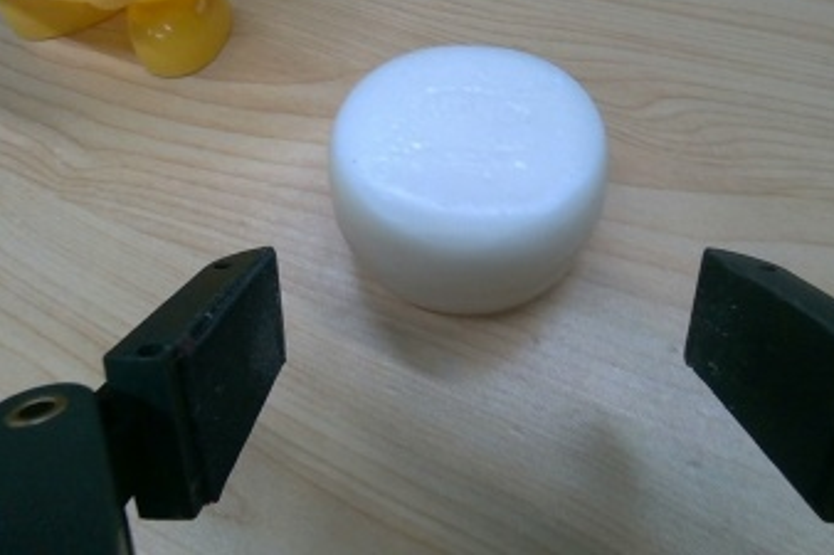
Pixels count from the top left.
Not the length, the width: how wide is the white round puck-shaped block? (in m) Number only.
0.060
Need depth of the yellow bowl from the camera. (in m) Number only.
0.155
